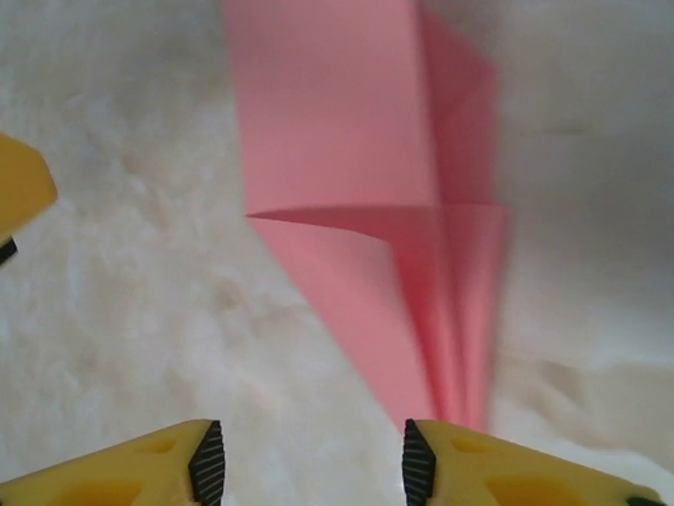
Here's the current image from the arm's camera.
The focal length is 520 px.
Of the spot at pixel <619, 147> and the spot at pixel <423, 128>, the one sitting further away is the spot at pixel <423, 128>.
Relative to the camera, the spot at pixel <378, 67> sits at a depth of 177 millimetres.
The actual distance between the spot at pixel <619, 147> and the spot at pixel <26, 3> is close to 356 millimetres.
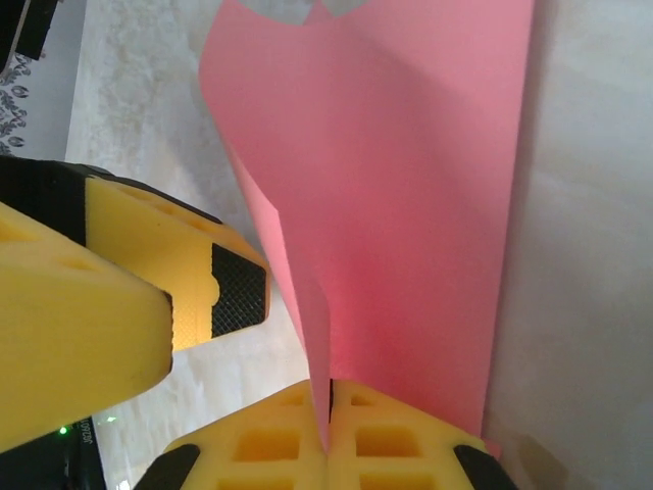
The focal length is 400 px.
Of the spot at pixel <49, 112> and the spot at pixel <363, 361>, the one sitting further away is the spot at pixel <49, 112>.
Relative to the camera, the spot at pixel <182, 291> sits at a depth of 103 millimetres.
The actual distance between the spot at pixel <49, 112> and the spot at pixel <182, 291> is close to 477 millimetres.
